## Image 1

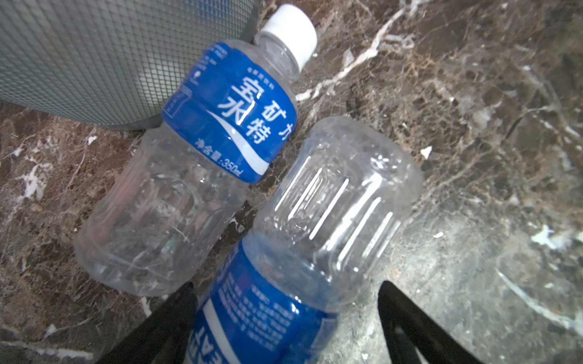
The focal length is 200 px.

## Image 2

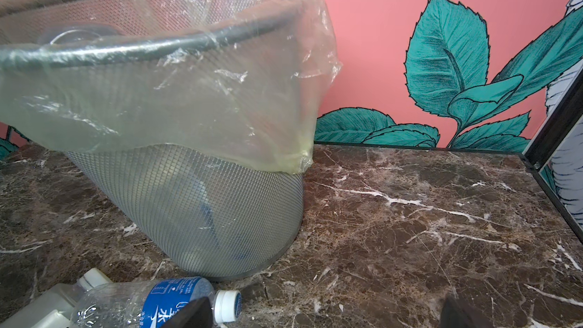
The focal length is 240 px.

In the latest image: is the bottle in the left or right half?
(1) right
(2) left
(2) left
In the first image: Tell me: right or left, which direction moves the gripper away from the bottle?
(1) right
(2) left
(1) right
